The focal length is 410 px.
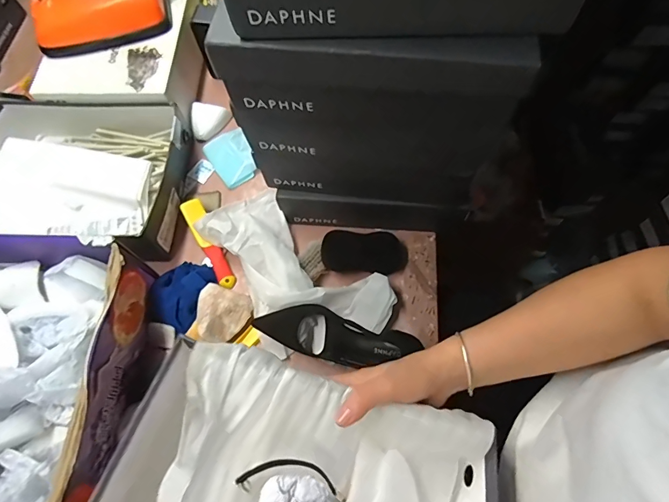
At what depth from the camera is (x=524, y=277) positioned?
1371 millimetres

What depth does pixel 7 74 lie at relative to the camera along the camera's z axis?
34.36 inches

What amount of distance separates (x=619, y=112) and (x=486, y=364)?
3.710 ft

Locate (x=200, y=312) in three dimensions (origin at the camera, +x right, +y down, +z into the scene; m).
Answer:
(-0.197, 0.090, 0.618)

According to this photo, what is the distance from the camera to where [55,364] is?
52.7 cm

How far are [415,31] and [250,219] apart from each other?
14.74 inches

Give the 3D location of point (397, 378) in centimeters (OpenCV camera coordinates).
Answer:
(5.7, 11.2, 35.6)

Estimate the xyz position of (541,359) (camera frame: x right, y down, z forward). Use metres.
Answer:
(0.192, 0.101, 0.362)

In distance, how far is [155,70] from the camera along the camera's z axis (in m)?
0.72

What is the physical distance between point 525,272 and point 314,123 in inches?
46.08

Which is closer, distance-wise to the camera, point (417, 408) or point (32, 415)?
point (417, 408)

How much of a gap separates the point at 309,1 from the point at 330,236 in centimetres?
35.8

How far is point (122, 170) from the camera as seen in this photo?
0.72m

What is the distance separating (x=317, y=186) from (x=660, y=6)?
2.812 ft

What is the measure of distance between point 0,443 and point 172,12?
724 millimetres

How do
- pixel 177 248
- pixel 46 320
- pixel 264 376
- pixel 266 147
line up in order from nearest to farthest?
pixel 264 376, pixel 266 147, pixel 46 320, pixel 177 248

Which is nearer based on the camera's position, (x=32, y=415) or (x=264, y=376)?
(x=264, y=376)

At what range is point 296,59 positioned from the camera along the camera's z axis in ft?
1.22

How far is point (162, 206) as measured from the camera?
677mm

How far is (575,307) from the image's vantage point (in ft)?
1.13

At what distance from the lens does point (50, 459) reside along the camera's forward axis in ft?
1.66

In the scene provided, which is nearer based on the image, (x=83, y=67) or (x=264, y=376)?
(x=264, y=376)

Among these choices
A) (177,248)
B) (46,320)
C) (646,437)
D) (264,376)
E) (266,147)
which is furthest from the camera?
(177,248)
